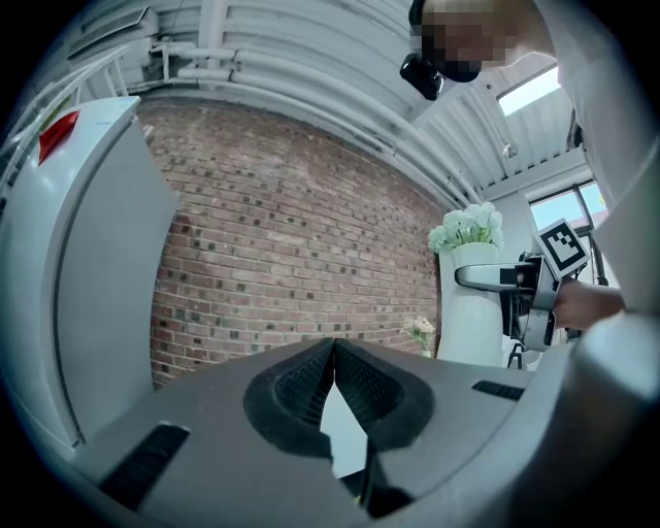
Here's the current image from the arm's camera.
[INFO] point (362, 367) depth estimate: 3.0 in
[INFO] point (394, 208) or point (265, 204) nearer camera: point (265, 204)
[INFO] Euclidean distance point (389, 291) to point (265, 204): 39.7 in
[INFO] measured depth of point (376, 287): 41.8 in
[INFO] point (389, 291) depth (from camera): 43.6 in
[INFO] depth gap point (440, 136) vs point (228, 307): 24.6 in
[INFO] straight-line distance point (394, 208) to point (362, 367): 57.3 in
[INFO] point (440, 136) to point (376, 287) dist: 74.0 in
